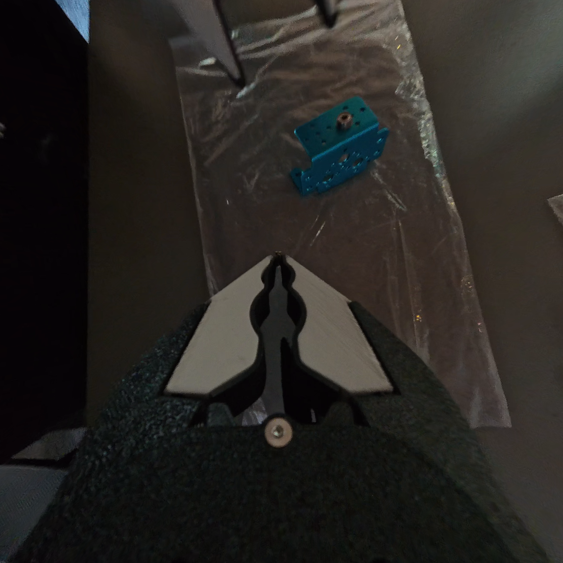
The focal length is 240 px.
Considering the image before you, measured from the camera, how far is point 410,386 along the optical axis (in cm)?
6.5

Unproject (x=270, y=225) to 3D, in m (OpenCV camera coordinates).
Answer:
(-0.008, -0.040, 0.171)

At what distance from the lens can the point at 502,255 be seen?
0.495ft

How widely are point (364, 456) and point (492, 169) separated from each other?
0.198 m

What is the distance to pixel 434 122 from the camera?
164mm

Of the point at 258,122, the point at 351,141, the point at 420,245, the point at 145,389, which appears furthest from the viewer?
the point at 258,122

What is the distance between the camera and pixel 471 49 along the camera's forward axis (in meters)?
0.165

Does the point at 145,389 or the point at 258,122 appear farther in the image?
the point at 258,122

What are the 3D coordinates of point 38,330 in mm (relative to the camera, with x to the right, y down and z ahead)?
(-158, 32, 154)

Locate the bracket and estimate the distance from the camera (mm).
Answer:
(338, 152), 140 mm

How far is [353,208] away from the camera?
16.5 cm

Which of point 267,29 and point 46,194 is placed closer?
point 46,194

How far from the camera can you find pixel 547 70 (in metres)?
0.158

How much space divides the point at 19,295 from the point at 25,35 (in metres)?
0.173

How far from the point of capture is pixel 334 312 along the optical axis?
0.090 m

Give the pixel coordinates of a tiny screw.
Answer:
[278,253]

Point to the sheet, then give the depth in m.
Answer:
(381, 259), 0.160 m

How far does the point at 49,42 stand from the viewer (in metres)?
0.172

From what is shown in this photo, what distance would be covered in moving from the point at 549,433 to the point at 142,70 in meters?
0.382

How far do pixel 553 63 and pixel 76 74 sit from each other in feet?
1.148
